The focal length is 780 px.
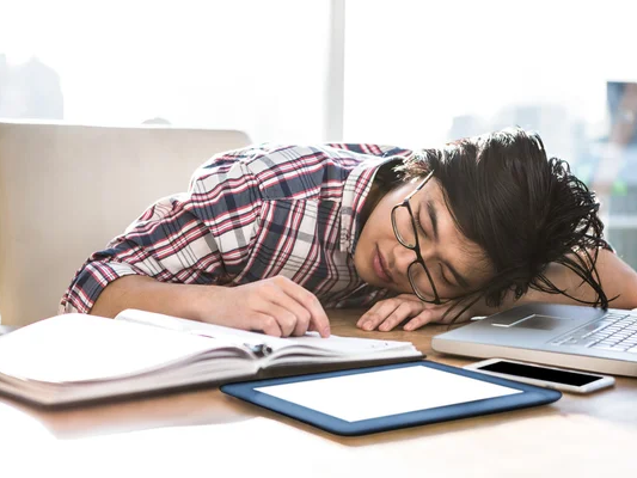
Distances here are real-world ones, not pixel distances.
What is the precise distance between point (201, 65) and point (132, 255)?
132 cm

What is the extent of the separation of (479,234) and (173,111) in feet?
4.93

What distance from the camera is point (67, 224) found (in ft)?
5.16

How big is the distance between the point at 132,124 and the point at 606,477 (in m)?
1.36

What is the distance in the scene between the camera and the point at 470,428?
57 centimetres

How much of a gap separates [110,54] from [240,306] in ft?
5.23

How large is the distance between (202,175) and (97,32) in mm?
1211

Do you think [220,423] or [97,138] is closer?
[220,423]

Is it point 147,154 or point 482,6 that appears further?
point 482,6

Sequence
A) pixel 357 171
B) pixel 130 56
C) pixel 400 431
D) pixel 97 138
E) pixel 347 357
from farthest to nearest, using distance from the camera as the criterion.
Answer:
1. pixel 130 56
2. pixel 97 138
3. pixel 357 171
4. pixel 347 357
5. pixel 400 431

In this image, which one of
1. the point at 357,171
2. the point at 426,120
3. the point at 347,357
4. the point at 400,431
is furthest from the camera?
the point at 426,120

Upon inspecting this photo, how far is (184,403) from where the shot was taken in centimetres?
63

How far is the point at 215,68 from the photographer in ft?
8.02

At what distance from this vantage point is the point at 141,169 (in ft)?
5.34

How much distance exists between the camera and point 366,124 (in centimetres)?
269

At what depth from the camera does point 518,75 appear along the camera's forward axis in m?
2.99

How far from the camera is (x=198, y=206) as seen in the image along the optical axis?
4.03ft

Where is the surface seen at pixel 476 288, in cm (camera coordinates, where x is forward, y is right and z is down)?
(122, 25, 8)

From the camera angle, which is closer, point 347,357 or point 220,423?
point 220,423

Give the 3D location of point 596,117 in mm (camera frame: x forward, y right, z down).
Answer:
(3233, 1152, -502)

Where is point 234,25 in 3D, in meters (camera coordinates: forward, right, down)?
(2.44, -0.26, -0.66)

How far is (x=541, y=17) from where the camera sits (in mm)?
2994

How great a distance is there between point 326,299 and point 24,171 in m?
0.65
